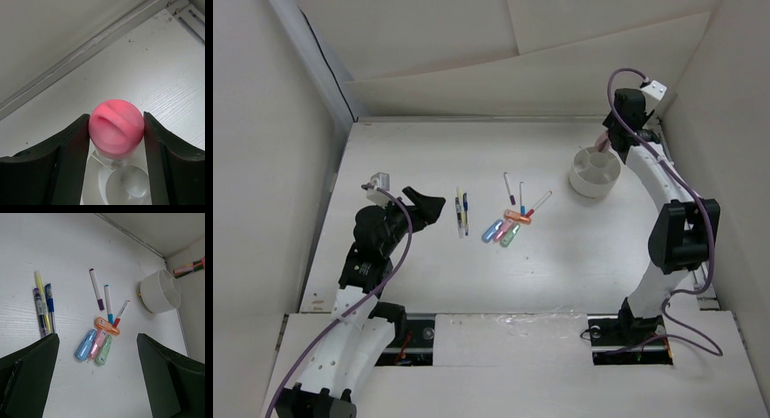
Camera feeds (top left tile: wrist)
- open gripper how much for the pink-topped marker near (116, 127) (millimeters)? No need to be exact. Tell me briefly.
- 40 mm, roughly.
- how far away is the pink-topped marker near (116, 127) from the camera in this shot
Measure in millimeters. No need to be exact. Tell me briefly.
- Estimated at 130 mm.
